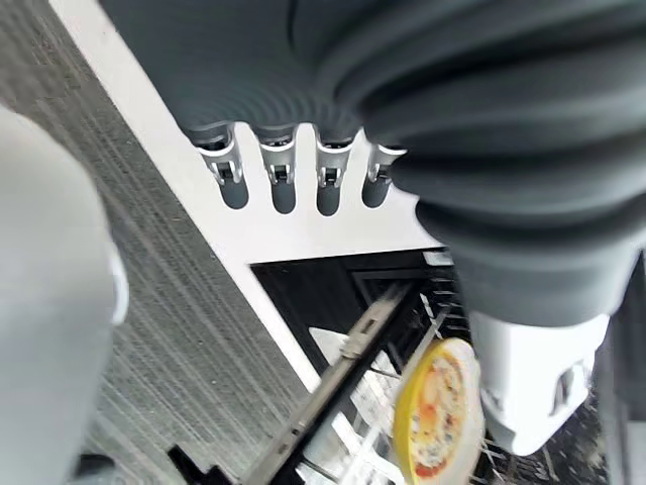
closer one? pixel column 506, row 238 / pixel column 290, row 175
Of pixel column 506, row 238 and pixel column 290, row 175, the lower depth value goes to pixel column 506, row 238.
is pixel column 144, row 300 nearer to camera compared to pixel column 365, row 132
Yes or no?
No.
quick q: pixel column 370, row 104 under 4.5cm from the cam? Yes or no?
No.
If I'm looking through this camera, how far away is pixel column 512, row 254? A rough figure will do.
Pixel column 512, row 254 is at a depth of 6cm.
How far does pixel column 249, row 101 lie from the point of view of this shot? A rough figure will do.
Seen from the camera, pixel column 249, row 101 lies at a depth of 8cm.
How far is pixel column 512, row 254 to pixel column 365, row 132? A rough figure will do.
Between pixel column 512, row 254 and pixel column 365, row 132, the distance is 4cm.
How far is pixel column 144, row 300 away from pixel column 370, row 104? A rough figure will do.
distance from pixel column 144, row 300 to pixel column 370, row 104 is roughly 70cm
